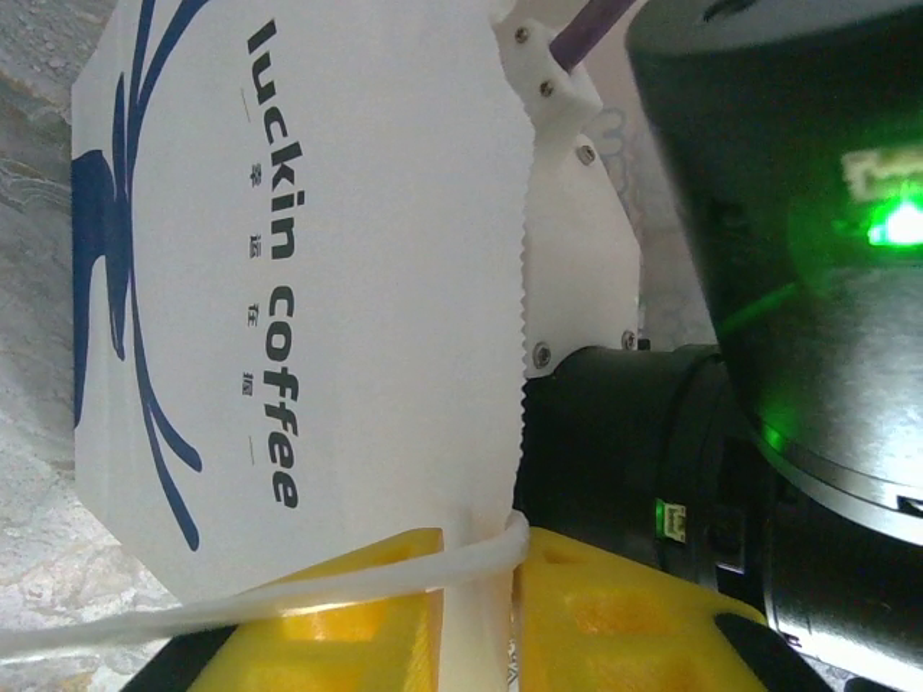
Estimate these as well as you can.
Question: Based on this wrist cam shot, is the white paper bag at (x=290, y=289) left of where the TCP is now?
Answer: yes

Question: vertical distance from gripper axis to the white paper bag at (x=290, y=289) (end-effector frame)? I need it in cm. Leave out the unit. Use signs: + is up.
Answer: 2.7

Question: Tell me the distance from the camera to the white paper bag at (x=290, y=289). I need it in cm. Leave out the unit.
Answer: 13.3

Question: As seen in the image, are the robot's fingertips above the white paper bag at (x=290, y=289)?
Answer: no

